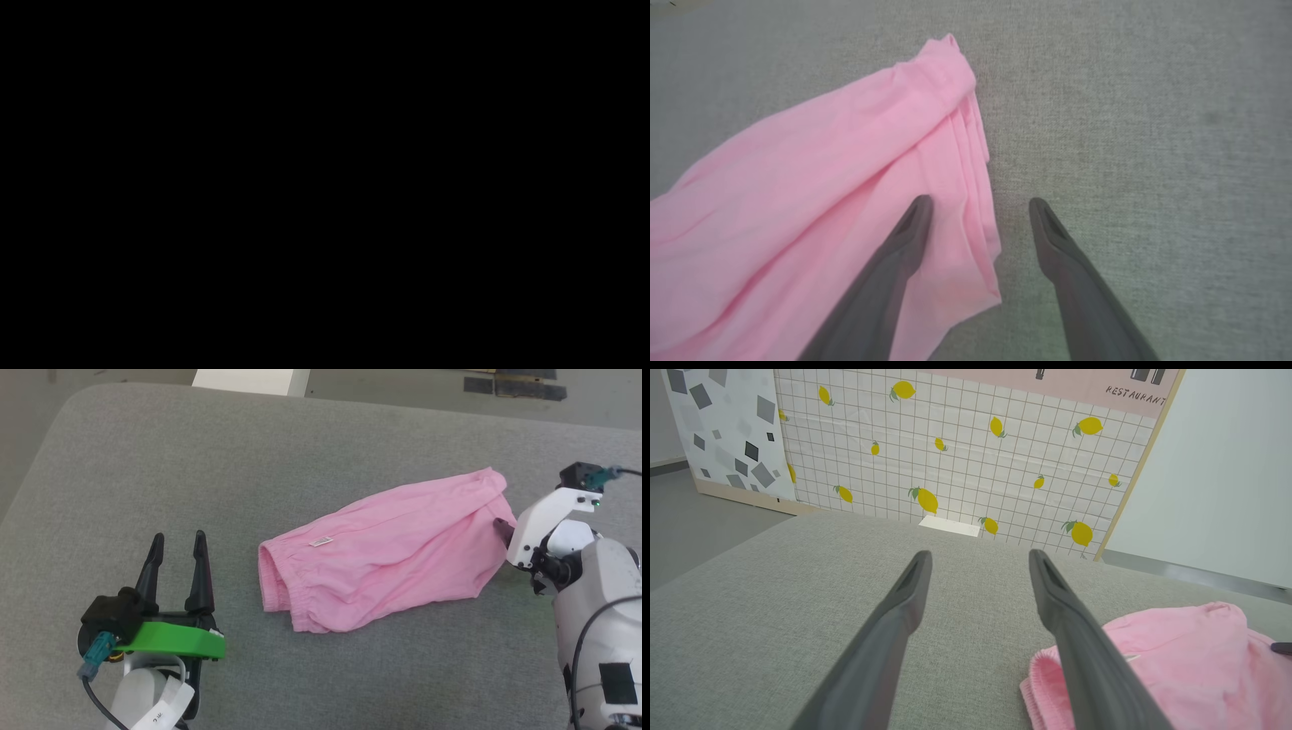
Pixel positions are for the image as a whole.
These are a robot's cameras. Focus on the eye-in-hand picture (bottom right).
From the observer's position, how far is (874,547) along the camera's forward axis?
0.35 meters

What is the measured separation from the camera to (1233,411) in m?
0.76

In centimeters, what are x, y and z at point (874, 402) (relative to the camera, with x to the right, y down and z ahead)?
(-31.2, -44.6, 78.5)

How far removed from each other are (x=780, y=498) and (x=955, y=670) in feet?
3.95

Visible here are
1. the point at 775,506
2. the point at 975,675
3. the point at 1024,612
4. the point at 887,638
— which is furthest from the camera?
the point at 775,506

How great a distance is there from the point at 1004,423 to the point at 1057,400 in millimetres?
161

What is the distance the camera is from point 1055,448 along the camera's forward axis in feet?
2.52

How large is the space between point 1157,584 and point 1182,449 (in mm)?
747

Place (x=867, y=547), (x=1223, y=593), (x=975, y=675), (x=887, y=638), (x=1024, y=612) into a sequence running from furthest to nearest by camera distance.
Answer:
(x=1223, y=593), (x=867, y=547), (x=1024, y=612), (x=975, y=675), (x=887, y=638)

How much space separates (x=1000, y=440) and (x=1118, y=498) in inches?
17.20

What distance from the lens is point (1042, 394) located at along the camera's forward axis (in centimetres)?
70.8

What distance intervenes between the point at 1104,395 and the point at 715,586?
917 millimetres

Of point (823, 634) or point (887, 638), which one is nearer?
point (887, 638)

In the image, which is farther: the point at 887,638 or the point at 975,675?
the point at 975,675

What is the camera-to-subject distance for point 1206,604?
32.8 centimetres

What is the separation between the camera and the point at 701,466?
3.403 ft

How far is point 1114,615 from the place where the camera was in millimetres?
291

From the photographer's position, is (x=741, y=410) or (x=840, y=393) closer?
(x=840, y=393)

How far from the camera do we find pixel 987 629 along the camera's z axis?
9.62 inches

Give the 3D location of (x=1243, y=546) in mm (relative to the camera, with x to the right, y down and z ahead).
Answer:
(1141, 32, 958)

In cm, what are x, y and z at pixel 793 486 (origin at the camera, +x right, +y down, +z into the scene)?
(-73.8, -22.2, 99.3)

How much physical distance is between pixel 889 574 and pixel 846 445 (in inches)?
30.37

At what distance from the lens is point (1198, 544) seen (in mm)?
987
